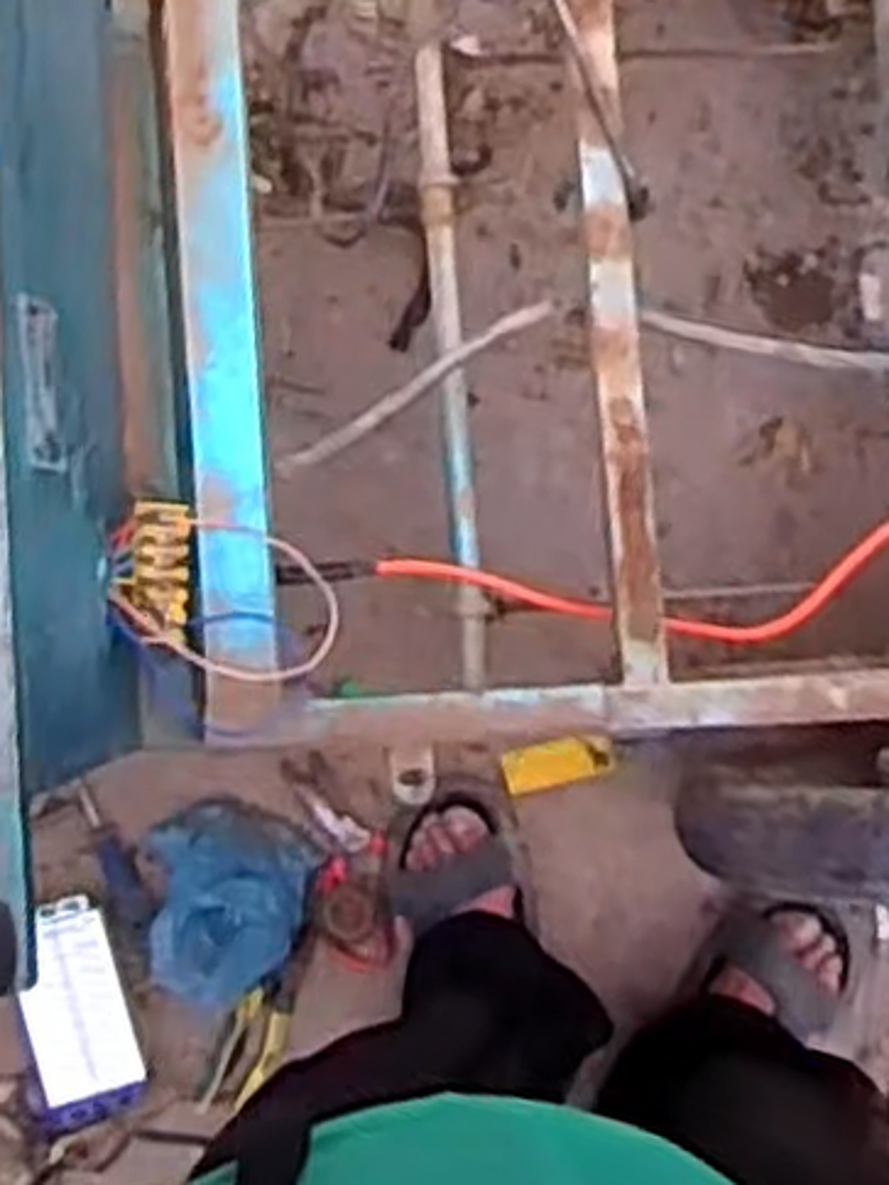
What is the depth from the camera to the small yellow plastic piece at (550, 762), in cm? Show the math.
Opposite edges: (501, 775), (613, 751)
Real size across the view ≈ 9.9 cm
Size in the image = sqrt((613 - 501)^2 + (775 - 751)^2) = 115 px
Focal length ≈ 1690 px
Distance = focal length * real size / size in the image = 1690 * 9.9 / 115 = 145.5 cm
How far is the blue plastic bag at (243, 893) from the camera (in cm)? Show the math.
Opposite edges: (215, 796), (215, 1014)
Real size across the view ≈ 18.9 cm
Size in the image = 1014 - 796 = 218 px
Distance = focal length * real size / size in the image = 1690 * 18.9 / 218 = 146.5 cm
